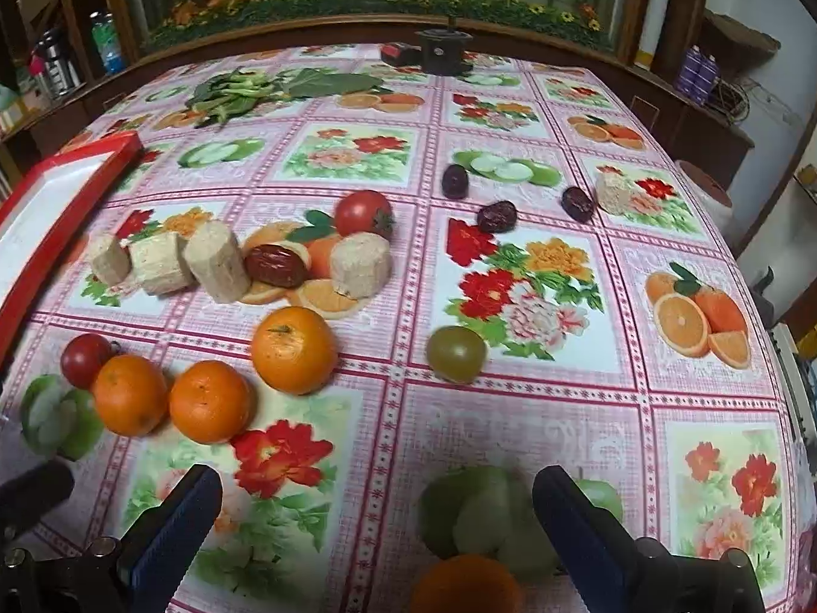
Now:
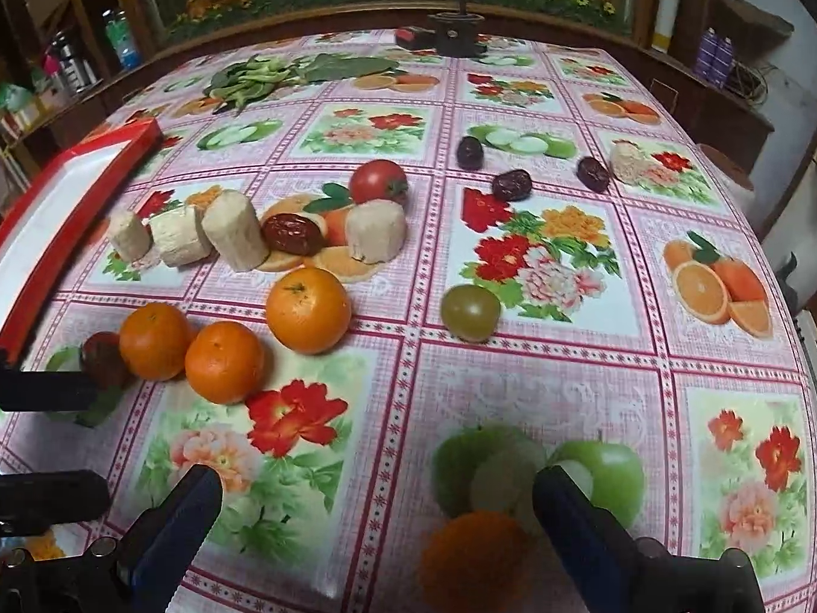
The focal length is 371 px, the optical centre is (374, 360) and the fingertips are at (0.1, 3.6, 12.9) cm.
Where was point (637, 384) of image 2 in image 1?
[618, 421]
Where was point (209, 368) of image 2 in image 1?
[194, 411]
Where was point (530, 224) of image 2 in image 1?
[514, 258]
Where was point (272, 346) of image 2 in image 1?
[256, 385]
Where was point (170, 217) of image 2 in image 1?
[151, 245]
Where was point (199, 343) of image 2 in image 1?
[183, 384]
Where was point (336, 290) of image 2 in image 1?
[321, 331]
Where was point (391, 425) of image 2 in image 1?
[377, 466]
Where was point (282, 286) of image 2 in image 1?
[267, 327]
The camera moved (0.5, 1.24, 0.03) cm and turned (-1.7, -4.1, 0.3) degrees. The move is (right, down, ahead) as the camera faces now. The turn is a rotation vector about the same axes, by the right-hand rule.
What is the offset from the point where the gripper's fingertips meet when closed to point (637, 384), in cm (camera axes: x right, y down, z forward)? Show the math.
Match in image 1: (618, 421)
Lens distortion: too large to triangulate
Depth by eye ≈ 13.3 cm
Right of the camera ≈ 11.6 cm
Down from the camera ≈ 1.1 cm
From the fingertips = (right, down, depth) - fingertips = (11.6, 1.1, 13.3) - (0.1, 3.6, 12.9) = (11.5, -2.5, 0.4) cm
Between the fingers? no
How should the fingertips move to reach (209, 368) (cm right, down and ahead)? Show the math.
Match in image 1: (194, 411)
Lens distortion: too large to triangulate
Depth by eye ≈ 13.2 cm
Right of the camera ≈ -6.3 cm
Down from the camera ≈ 0.3 cm
From the fingertips = (right, down, depth) - fingertips = (-6.3, 0.3, 13.2) - (0.1, 3.6, 12.9) = (-6.4, -3.3, 0.3) cm
Between the fingers? no
